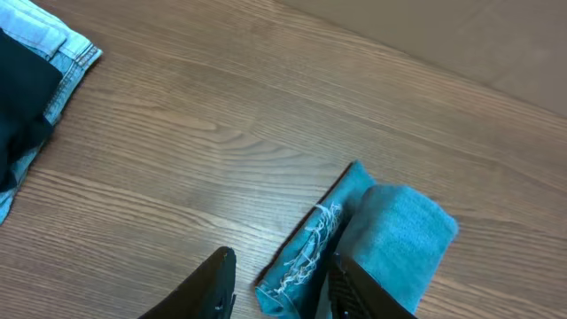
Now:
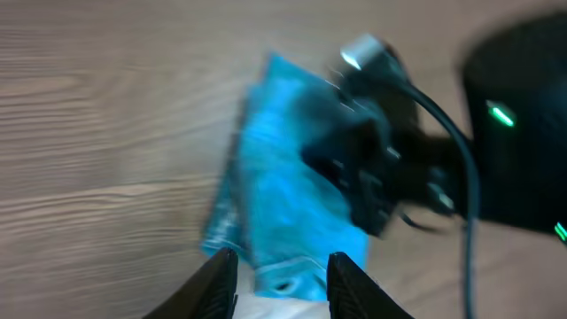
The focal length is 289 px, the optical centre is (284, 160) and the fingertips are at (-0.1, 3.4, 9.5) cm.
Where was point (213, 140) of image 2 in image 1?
[293, 207]
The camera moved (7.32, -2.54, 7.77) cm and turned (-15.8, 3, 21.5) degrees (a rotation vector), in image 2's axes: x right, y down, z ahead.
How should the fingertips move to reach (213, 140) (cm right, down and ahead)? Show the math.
In image 1: (293, 207)
Lens distortion: small
With the camera's turn undone = (293, 207) rotated by (15.8, -3, -21.5) degrees = (280, 125)
Parallax in x = 280 − 213 = 67 px
Pixels from centre = 280 − 284 = -4 px
Depth = (focal length × move right − pixels from centre × move ahead) ÷ parallax = (289 × 7.32 − (-4) × 7.77) ÷ 67 = (2115.48 − (-31.08)) ÷ 67 = 2146.56 ÷ 67 = 32.0 cm
Right of the camera = (x − centre x) × depth ÷ focal length = (213 − 284) × 32.0 ÷ 289 = -7.9 cm
Down from the camera = (y − centre y) × depth ÷ focal length = (140 − 160) × 32.0 ÷ 289 = -2.2 cm
From the fingertips = (right, down, depth) − fingertips = (-7.9, -2.2, 32.0) − (-0.1, 3.4, 9.5) = (-7.8, -5.6, 22.5) cm
Would closing now pinch that exact spot? no
